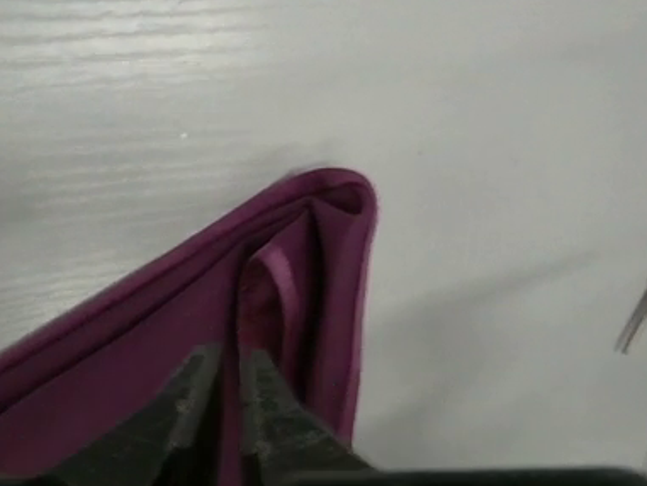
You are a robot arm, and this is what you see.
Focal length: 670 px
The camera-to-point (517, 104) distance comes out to 31.2 centimeters.
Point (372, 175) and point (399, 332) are 7.4 centimeters apart.
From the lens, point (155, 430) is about 9.2 centimeters away.
